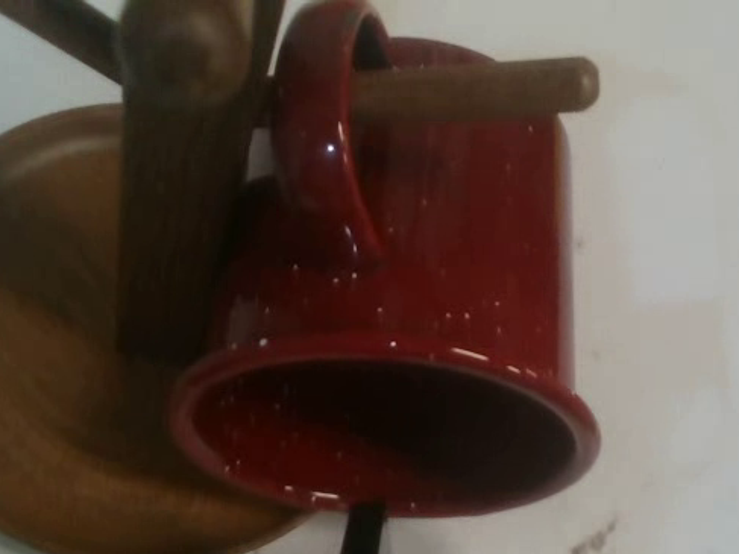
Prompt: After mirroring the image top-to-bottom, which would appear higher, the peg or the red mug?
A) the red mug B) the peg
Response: A

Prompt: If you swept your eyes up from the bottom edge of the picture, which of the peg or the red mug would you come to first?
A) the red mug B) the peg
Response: A

